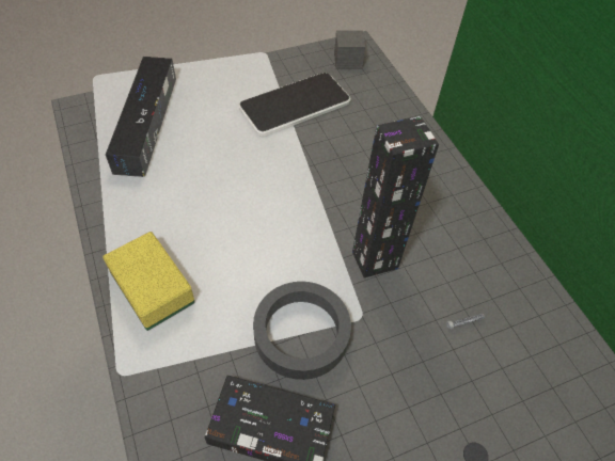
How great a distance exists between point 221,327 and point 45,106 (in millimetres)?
1399

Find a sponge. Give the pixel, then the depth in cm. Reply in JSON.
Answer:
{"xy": [150, 280], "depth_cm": 58.1}

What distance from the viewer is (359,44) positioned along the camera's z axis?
82.2 cm

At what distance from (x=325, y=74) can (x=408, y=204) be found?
36.5cm

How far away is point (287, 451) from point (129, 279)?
0.24m

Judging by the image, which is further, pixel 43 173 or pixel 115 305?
pixel 43 173

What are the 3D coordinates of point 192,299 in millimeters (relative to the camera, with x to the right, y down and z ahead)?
(-124, 74, 595)

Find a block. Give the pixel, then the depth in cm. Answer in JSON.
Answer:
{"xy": [349, 49], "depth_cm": 82.1}

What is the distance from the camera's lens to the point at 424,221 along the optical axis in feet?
2.25

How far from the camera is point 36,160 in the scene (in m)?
1.56

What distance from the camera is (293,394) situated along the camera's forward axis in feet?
1.73

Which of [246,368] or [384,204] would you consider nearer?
[384,204]

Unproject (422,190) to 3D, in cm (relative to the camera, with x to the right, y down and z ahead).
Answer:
(10.9, -3.8, 52.6)

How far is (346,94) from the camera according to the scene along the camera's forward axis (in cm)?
80.3

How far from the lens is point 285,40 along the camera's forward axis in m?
1.93

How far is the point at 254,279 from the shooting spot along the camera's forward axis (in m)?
0.63

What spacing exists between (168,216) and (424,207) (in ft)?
1.04

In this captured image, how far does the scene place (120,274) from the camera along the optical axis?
1.912ft

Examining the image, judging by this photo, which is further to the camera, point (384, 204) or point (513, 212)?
point (513, 212)

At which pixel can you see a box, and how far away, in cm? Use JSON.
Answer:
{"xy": [392, 193], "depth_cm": 51.3}
